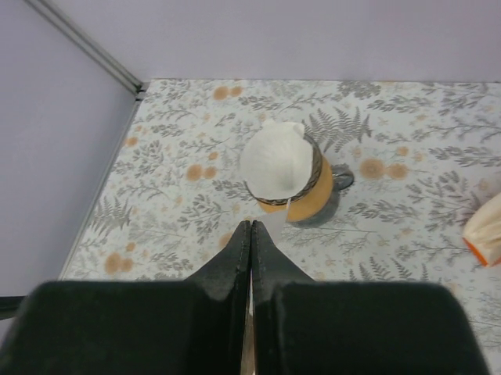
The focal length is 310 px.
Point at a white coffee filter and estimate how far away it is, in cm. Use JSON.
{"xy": [275, 160], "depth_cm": 44.6}
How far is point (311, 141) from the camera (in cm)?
38.8
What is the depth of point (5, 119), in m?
0.615
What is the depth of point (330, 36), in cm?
51.3
